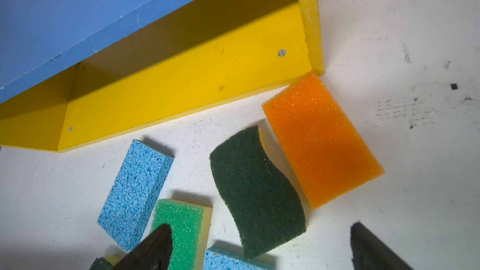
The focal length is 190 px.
1. To slide the orange sponge at column 331, row 158 away from the centre of the photo, which side of it should you push on, right or left?
left
2. To fix the centring error on the blue board at column 70, row 8, should the camera be rotated right or left?
left
3. Which direction, right or left, would a camera pan that heads away from the orange sponge at column 331, row 158?
left
4. If the camera image were mistakenly flipped horizontally, would the blue sponge at column 142, row 175 appear to the left or right of the gripper?
right
5. Suppose a robot drags the blue board at column 70, row 8 a little to the right. Relative to the image, is that away from the centre or toward the centre?
toward the centre
6. If the blue sponge at column 142, row 175 tows the dark-green sponge at column 257, row 192 behind it, which way is the pair heading in the image, right or left?
left
